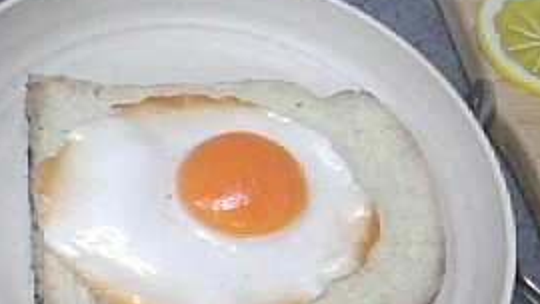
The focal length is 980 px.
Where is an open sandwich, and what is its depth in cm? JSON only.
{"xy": [231, 225], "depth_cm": 30.3}
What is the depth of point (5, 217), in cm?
31.2
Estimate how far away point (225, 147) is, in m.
0.315
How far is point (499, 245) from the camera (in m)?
0.327
